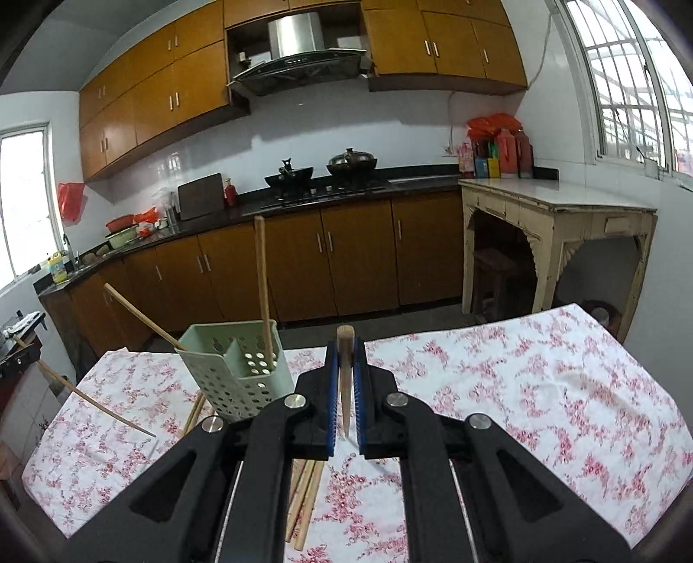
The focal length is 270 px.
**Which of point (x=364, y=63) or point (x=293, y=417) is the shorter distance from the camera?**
point (x=293, y=417)

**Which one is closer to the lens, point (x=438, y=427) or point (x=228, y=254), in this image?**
point (x=438, y=427)

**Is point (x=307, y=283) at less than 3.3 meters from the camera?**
yes

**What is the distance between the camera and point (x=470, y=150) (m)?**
around 1.65 meters

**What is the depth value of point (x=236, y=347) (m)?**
around 0.33 meters

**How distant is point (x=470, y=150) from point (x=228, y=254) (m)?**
around 1.81 meters

